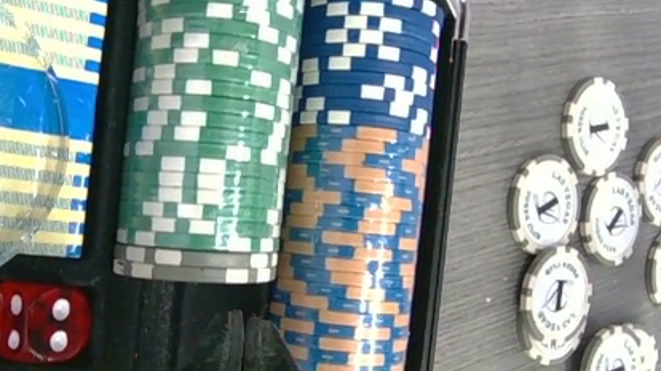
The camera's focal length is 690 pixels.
Of the pair the white chip at column 612, row 213 and the dice at column 47, row 311, the one farther out is the white chip.
Measured in 3D, the distance from the dice at column 47, row 311 to the white chip at column 612, row 213 is 0.242 meters.
The span of the dice at column 47, row 311 from edge to edge is 0.019 meters.
